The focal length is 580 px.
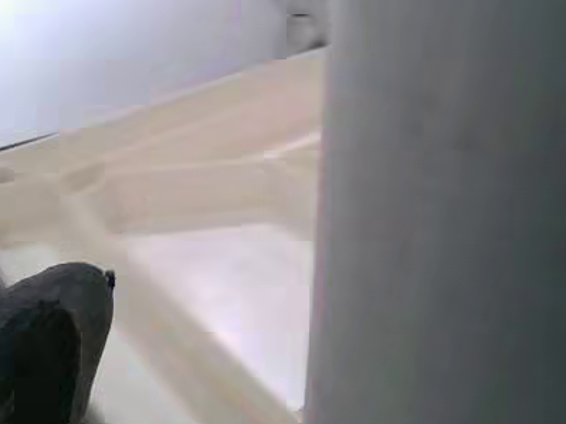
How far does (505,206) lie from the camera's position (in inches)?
2.27

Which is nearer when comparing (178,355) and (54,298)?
(54,298)

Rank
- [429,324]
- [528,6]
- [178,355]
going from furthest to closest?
[178,355], [429,324], [528,6]

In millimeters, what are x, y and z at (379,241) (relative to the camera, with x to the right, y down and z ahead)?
(12, 4, 70)

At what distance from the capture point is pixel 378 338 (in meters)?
0.08

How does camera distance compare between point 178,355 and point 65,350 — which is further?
point 178,355

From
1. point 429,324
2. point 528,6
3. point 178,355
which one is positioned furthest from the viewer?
point 178,355

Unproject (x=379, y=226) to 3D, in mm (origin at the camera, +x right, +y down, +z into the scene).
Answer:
(11, 2, 69)

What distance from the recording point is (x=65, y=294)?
3.18 inches

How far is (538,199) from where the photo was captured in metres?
0.06

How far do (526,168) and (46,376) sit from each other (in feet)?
0.20

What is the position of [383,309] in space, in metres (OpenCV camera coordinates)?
(0.013, 0.012, 0.073)

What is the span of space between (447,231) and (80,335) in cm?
5.2

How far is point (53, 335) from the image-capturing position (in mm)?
74

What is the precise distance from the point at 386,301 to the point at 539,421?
0.068ft

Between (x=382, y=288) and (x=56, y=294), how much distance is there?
0.04 metres

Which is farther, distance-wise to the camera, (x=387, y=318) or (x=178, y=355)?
(x=178, y=355)

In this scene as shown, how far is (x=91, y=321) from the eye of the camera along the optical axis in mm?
84

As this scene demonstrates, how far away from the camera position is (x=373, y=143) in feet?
0.22

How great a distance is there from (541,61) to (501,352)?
0.105ft

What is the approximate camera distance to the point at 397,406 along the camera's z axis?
0.248 ft

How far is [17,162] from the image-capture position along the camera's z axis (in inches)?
12.61
